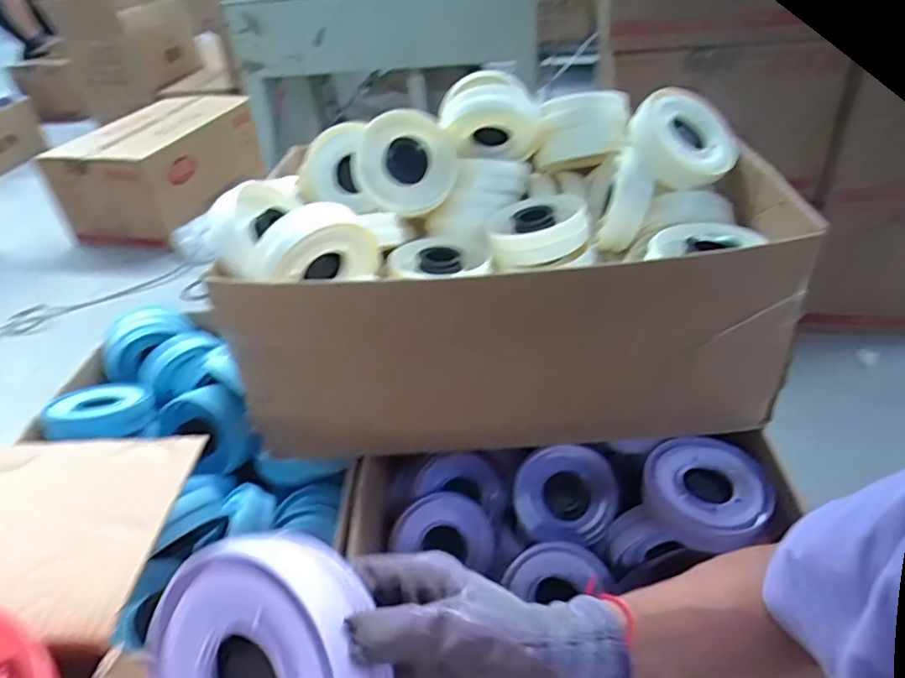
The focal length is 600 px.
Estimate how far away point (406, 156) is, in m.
0.779
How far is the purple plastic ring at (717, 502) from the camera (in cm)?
67.9
